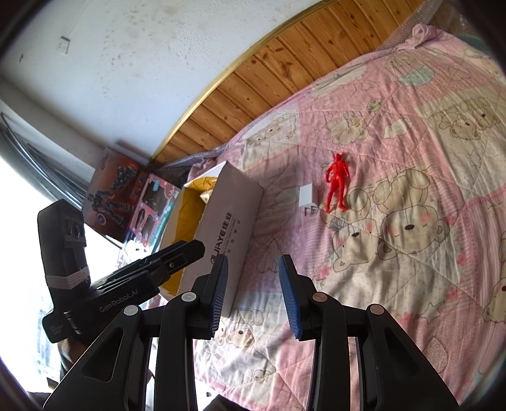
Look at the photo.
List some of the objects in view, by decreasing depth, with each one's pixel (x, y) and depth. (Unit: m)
toy packaging box: [125, 202]; 0.901 m
white cardboard box: [218, 208]; 0.371 m
small white box: [308, 195]; 0.329 m
red action figure: [336, 174]; 0.309 m

